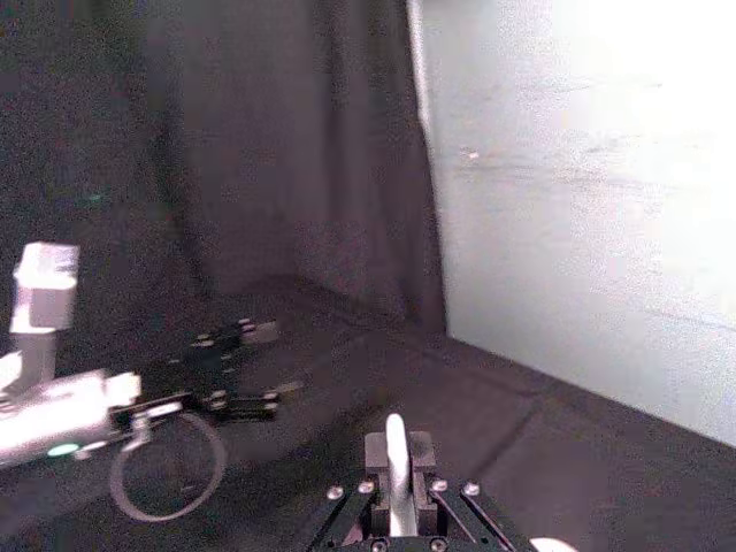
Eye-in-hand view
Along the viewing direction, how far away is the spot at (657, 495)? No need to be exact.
roughly 14 inches

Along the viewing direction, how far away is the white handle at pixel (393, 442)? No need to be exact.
roughly 6 inches

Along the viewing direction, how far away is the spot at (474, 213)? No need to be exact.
roughly 35 inches

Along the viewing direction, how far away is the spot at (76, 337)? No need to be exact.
roughly 30 inches

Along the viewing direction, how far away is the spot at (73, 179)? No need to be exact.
roughly 27 inches

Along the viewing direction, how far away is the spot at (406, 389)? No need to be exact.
roughly 21 inches

